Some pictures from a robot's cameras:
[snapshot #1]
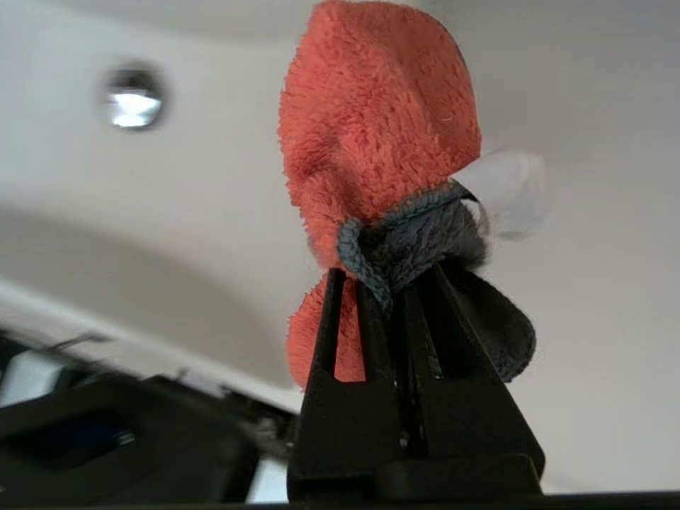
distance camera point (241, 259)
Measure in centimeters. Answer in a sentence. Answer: The distance from the camera to point (241, 259) is 49.1 cm.
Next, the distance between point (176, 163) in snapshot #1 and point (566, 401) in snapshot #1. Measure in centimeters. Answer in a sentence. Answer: The 3D distance between point (176, 163) in snapshot #1 and point (566, 401) in snapshot #1 comes to 45.0 cm.
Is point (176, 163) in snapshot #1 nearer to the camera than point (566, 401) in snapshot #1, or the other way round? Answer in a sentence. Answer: Measured from the camera, the closer of point (566, 401) in snapshot #1 and point (176, 163) in snapshot #1 is point (566, 401) in snapshot #1.
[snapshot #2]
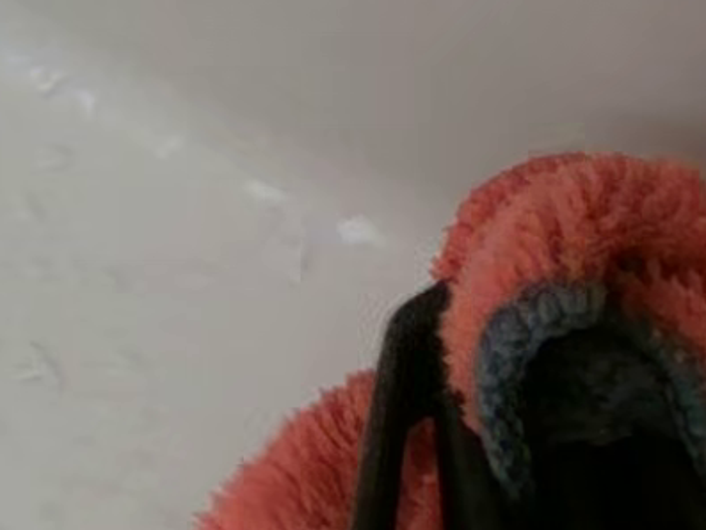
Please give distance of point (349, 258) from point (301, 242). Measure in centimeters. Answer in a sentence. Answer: The real-world distance between point (349, 258) and point (301, 242) is approximately 1.0 cm.
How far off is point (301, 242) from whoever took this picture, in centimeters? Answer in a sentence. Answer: From the look of it, point (301, 242) is 20.9 cm from the camera.
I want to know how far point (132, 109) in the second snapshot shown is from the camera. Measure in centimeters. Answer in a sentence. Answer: The distance between the lens and point (132, 109) in the second snapshot shown is 21.7 cm.
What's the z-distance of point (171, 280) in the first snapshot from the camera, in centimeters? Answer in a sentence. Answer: Measured from the camera, point (171, 280) in the first snapshot is 50.9 cm away.
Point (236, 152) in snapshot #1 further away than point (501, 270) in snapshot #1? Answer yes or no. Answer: yes
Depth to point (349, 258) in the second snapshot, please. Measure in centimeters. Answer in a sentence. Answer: From the lens, point (349, 258) in the second snapshot is about 20.5 cm away.
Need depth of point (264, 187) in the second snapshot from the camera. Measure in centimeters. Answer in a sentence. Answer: The camera is separated from point (264, 187) in the second snapshot by 21.0 cm.
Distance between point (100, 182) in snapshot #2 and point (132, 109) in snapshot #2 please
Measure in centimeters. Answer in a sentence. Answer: The actual distance between point (100, 182) in snapshot #2 and point (132, 109) in snapshot #2 is close to 1.9 cm.
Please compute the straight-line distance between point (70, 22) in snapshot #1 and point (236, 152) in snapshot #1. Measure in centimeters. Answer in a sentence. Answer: The distance from point (70, 22) in snapshot #1 to point (236, 152) in snapshot #1 is 25.6 cm.
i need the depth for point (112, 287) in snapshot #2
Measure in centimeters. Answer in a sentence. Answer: The depth of point (112, 287) in snapshot #2 is 22.9 cm.
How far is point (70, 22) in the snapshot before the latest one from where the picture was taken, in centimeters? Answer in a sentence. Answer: The range from the camera to point (70, 22) in the snapshot before the latest one is 51.8 cm.
